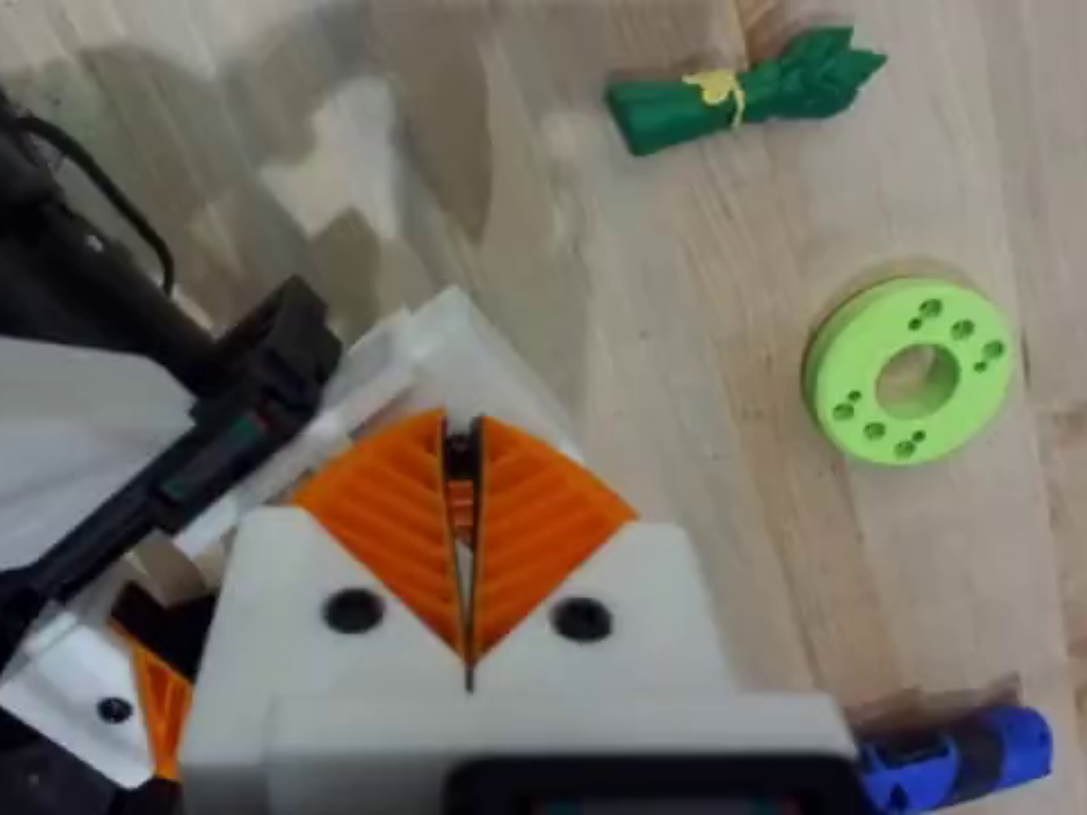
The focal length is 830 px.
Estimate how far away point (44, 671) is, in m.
0.229
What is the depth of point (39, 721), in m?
0.235
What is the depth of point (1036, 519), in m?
0.425
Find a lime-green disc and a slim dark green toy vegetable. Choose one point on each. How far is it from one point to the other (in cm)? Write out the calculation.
Lime-green disc: pixel (913, 318), depth ≈ 36.1 cm
Slim dark green toy vegetable: pixel (802, 87), depth ≈ 32.0 cm
Offset across the image ≈ 10.8 cm
Depth offset = 36.1 − 32.0 = 4.1 cm
Straight-line distance = √(offset across the image² + depth offset²) = √(10.8² + 4.1²) = 11.6 cm
